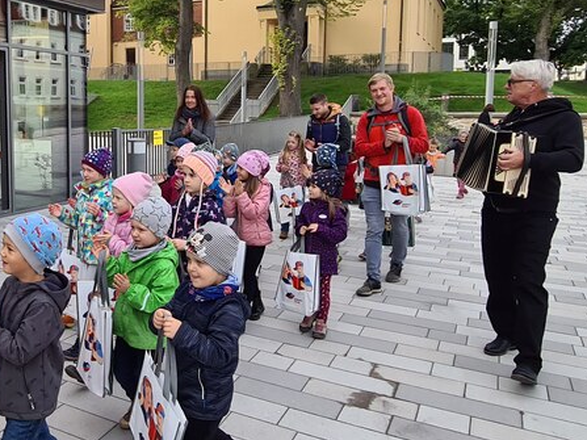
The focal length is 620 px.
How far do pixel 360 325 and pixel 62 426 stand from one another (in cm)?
282

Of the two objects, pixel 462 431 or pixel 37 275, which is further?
pixel 462 431

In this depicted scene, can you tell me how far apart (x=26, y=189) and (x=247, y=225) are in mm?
6439

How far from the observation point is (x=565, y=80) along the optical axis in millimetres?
61420

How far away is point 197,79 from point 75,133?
2888cm

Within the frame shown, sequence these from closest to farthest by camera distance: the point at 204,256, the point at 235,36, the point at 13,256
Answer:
the point at 13,256, the point at 204,256, the point at 235,36

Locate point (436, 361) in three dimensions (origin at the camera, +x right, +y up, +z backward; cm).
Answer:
(93, -99, -485)

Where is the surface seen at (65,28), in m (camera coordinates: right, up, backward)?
(-4.09, 3.44, -10.23)

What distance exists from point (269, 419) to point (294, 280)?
1.30 meters

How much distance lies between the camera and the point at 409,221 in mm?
8578

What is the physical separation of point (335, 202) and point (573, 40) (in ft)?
160

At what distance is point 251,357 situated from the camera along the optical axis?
180 inches

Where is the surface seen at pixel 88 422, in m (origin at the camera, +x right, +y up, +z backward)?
(-1.19, -1.17, -3.44)

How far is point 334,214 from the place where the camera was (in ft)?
16.8

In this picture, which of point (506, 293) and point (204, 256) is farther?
point (506, 293)

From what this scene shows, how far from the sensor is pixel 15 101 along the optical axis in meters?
9.12

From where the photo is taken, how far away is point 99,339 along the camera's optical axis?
3.20 m

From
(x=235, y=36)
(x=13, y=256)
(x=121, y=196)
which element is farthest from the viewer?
(x=235, y=36)

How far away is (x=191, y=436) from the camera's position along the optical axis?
2523 mm

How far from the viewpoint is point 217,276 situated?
7.95 feet

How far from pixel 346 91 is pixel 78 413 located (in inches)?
1201

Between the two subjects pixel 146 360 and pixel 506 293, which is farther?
pixel 506 293

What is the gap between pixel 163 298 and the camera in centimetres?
260
